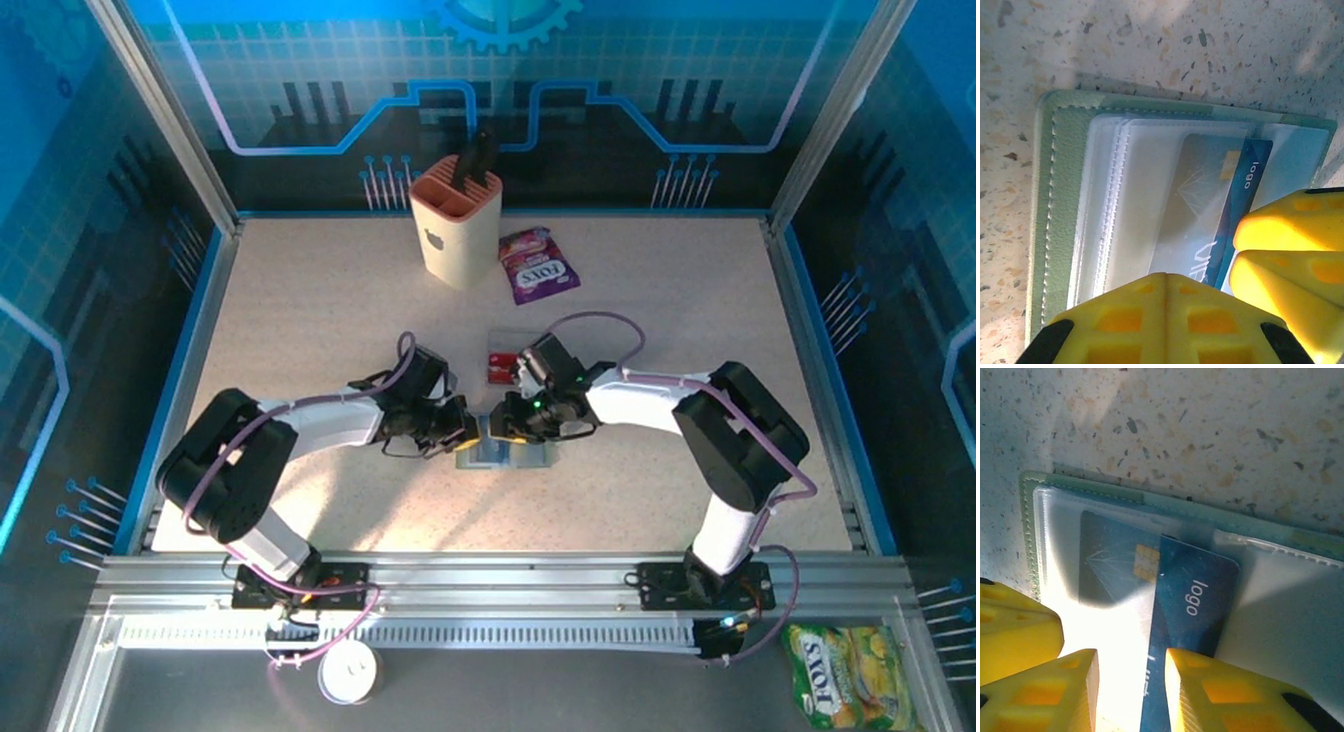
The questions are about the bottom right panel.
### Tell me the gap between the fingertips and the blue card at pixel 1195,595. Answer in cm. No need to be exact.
3

